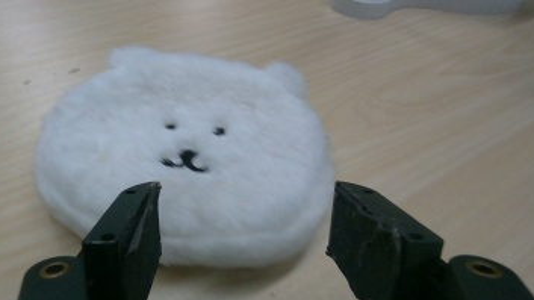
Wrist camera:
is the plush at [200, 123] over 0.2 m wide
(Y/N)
N
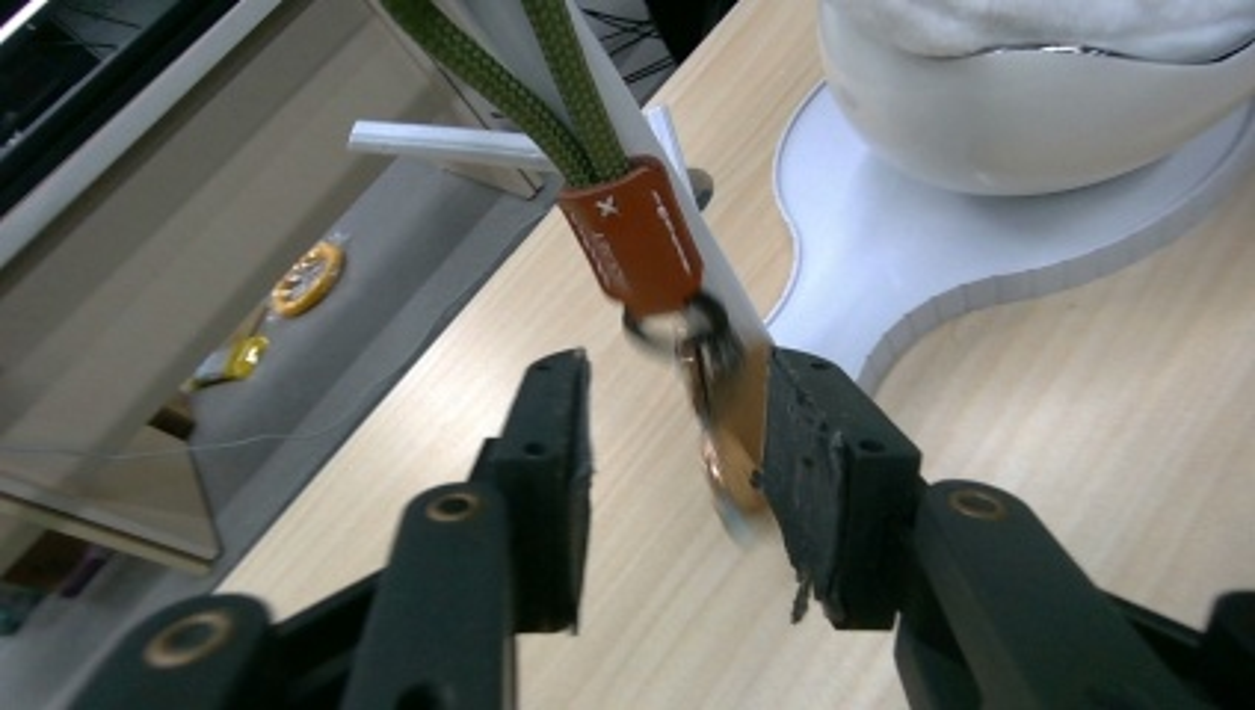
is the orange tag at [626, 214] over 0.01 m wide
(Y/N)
Y
